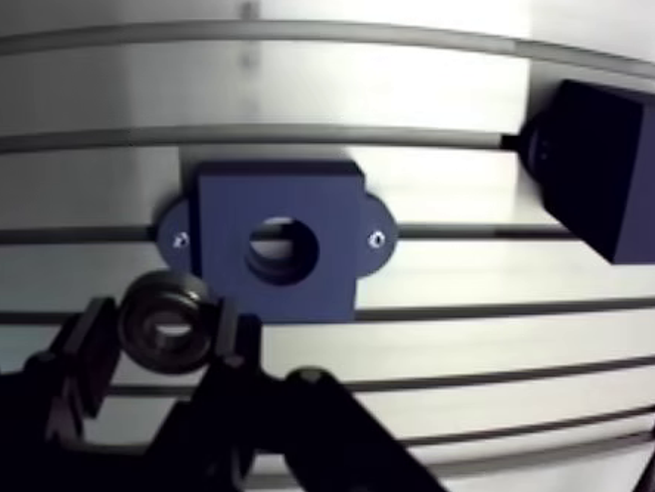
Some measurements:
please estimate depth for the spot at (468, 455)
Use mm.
It's 374mm away.
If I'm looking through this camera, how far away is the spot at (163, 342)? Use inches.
6.8in, roughly.
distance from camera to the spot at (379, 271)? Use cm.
The spot at (379, 271) sits about 30.2cm away.
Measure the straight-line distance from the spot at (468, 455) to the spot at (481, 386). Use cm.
Just about 6.4cm.
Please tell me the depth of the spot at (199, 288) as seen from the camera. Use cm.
17.0cm or so.
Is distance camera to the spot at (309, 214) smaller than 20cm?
no
